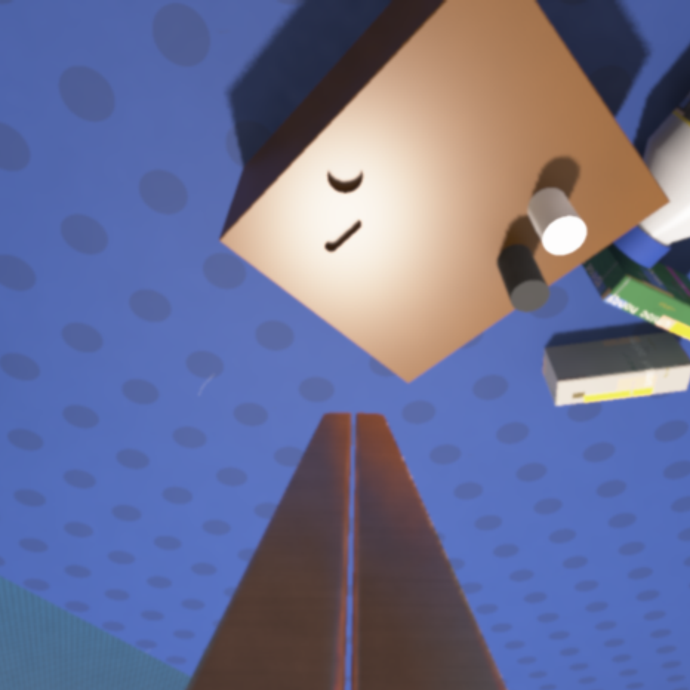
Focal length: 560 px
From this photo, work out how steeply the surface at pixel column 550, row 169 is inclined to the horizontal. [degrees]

0°.

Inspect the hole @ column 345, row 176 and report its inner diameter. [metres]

0.014m.

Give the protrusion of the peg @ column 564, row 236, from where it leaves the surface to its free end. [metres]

0.025m.

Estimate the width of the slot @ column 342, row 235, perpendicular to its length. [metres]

0.006m.

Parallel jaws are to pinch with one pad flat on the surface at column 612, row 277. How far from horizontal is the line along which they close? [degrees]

1°.

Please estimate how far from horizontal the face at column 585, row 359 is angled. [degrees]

90°.

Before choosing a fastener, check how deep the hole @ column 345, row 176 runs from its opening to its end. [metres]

0.006m.

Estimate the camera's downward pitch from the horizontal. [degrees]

50°.

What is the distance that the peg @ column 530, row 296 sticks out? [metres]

0.028m.

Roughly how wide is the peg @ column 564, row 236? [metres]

0.016m.

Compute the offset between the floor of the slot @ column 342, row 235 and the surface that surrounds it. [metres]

0.005m.

